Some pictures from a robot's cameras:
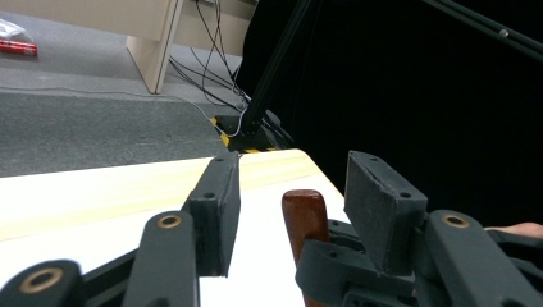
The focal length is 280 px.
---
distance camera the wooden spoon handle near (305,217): The wooden spoon handle near (305,217) sits about 0.103 m away.
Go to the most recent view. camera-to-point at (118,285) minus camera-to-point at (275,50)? Estimated -1.351 m.
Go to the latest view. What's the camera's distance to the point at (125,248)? It's 0.291 m away.
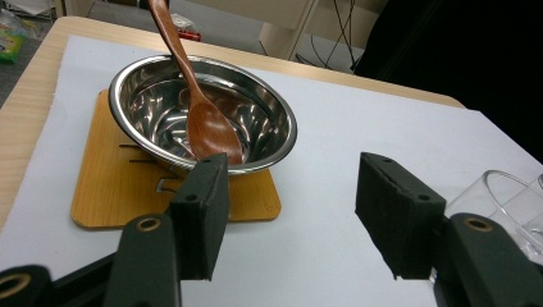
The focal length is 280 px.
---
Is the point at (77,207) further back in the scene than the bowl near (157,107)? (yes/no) no
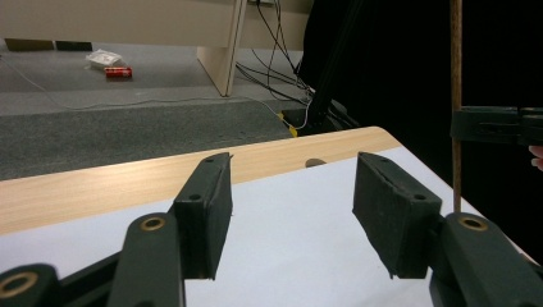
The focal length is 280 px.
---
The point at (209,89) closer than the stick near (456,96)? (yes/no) no
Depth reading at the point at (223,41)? Around 1.610 m.
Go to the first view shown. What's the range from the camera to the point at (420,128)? It's 1.078 m away.
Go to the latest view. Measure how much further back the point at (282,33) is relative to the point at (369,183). The gap is 1.594 m.
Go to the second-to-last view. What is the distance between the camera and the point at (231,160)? Roughly 0.217 m.
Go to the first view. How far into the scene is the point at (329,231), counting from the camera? Close to 0.113 m.
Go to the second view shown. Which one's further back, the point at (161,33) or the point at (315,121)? It would be the point at (315,121).
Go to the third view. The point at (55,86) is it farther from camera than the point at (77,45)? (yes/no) no
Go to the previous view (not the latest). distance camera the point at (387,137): Its depth is about 0.371 m.
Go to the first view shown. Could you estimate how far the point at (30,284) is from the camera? 0.048 m.
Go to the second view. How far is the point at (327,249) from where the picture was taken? It's about 0.211 m away.
